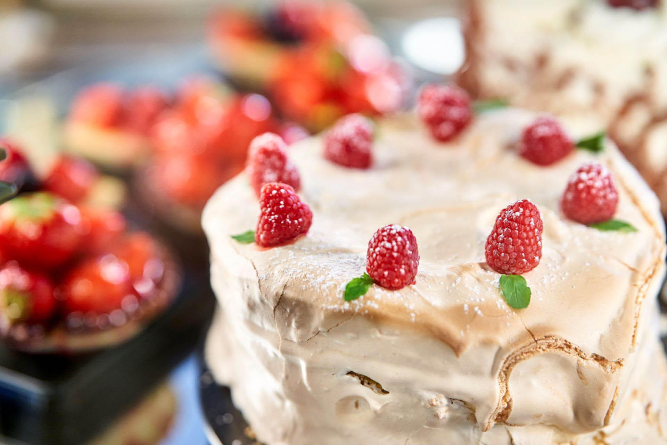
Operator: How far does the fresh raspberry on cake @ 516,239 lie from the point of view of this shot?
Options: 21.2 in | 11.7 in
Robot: 11.7 in
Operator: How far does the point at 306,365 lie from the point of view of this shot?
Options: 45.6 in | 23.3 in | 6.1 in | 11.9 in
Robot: 11.9 in
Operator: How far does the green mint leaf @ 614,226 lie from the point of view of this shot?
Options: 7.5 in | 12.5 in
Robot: 12.5 in
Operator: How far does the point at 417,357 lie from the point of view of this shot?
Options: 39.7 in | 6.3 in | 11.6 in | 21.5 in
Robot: 11.6 in
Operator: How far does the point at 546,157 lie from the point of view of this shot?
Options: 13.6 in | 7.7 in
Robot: 13.6 in
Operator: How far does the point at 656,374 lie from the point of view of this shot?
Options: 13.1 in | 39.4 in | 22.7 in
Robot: 13.1 in
